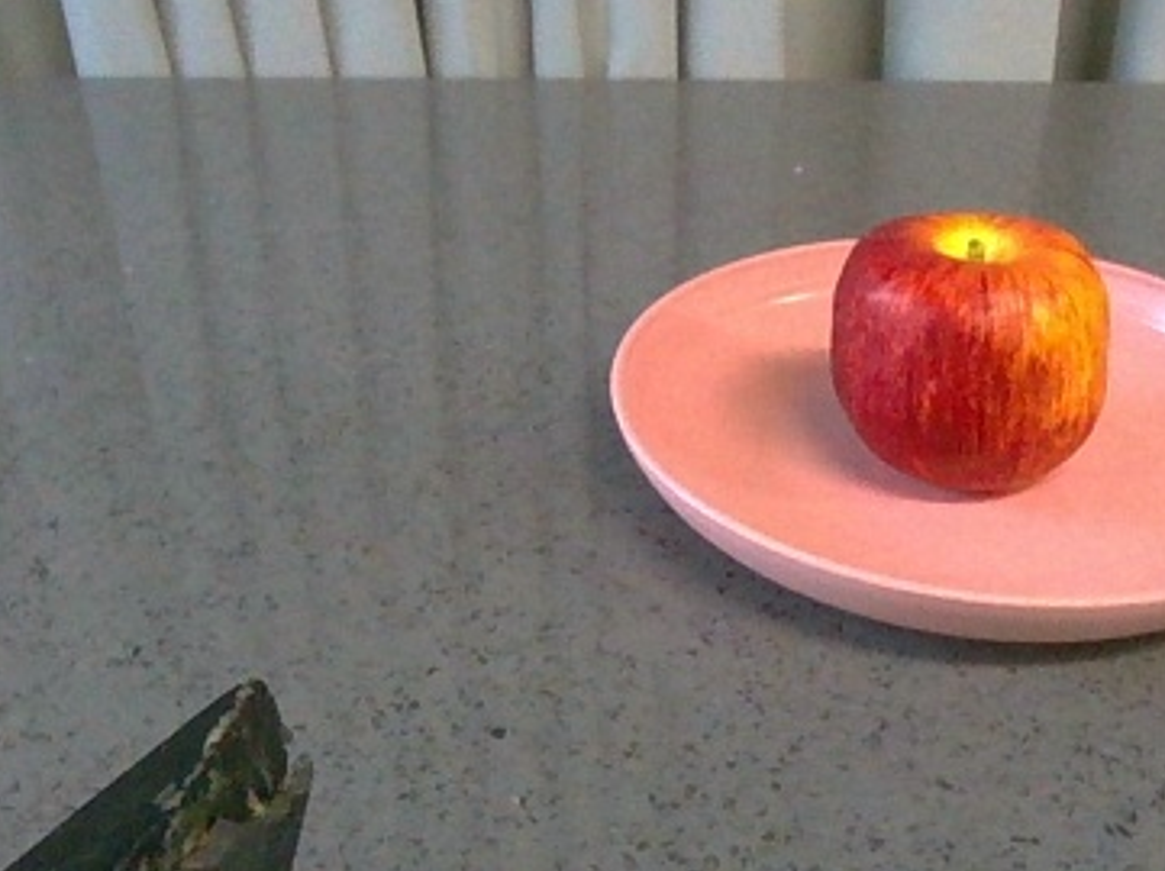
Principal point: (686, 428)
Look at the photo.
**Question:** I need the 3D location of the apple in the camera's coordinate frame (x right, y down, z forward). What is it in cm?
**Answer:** (6.5, -2.6, 29.5)

